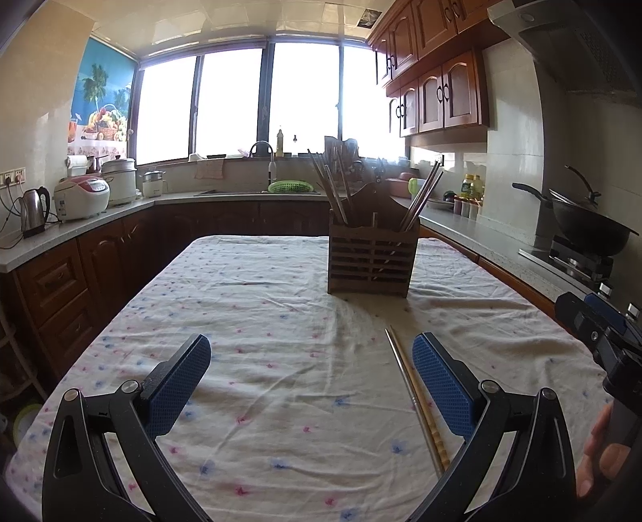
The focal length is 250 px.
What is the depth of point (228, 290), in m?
0.399
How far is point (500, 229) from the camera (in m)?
0.782
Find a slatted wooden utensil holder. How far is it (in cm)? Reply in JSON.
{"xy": [371, 258], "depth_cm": 38.5}
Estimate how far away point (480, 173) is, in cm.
110.8
